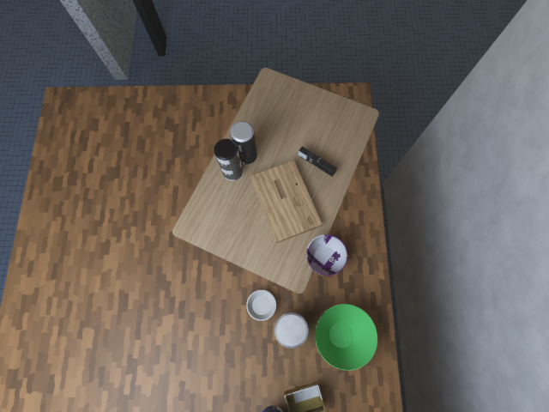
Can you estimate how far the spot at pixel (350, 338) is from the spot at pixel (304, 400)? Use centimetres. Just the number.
16
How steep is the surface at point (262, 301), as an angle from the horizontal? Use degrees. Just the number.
1
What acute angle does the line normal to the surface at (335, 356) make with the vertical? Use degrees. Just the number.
57
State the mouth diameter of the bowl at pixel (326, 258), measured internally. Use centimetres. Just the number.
9
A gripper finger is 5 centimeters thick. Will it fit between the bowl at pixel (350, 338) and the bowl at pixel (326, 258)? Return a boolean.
True
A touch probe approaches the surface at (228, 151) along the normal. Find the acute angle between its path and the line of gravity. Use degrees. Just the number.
1
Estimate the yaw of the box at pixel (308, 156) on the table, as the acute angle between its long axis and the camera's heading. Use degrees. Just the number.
53
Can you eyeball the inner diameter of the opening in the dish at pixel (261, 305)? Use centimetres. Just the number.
6
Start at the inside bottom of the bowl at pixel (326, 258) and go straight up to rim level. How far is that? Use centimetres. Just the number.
4
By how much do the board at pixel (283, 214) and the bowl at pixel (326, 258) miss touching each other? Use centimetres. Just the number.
3
